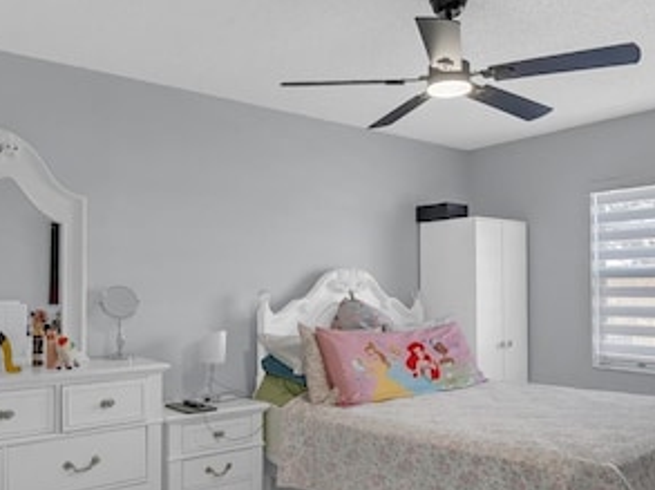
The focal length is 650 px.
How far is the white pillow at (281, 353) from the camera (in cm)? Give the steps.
Endpoints: (297, 328), (297, 374)
Physical size ≈ 26.8 cm
Apparent size = 374 − 328 = 46 px
Distance = focal length × physical size / apparent size = 650 × 26.8 / 46 = 378.7 cm
